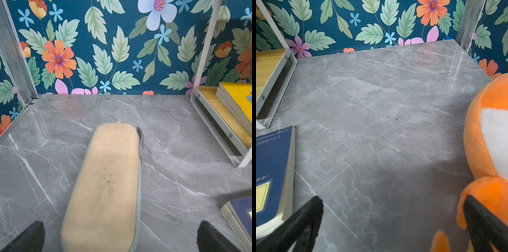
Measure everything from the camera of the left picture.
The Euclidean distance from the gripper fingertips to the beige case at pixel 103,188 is 3 inches.
